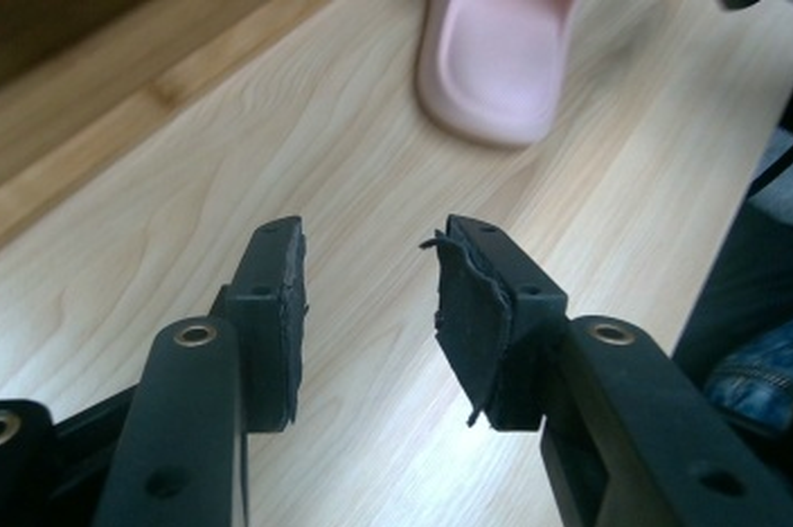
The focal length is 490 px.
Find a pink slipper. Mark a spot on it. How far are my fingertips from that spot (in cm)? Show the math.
Where the fingertips would meet: pixel (362, 249), depth ≈ 10.8 cm
Pink slipper: pixel (494, 50), depth ≈ 29.9 cm
Ahead = object depth - fingertip depth = 29.9 - 10.8 = 19.1 cm
Right of the fingertips ≈ 9.0 cm
Down from the fingertips ≈ -13.0 cm
Straight-line distance = √(ahead² + right² + down²) = √(19.1² + 9.0² + (-13.0)²) = 24.8 cm
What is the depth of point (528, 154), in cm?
30.9
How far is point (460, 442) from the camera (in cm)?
23.1
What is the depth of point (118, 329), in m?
0.227
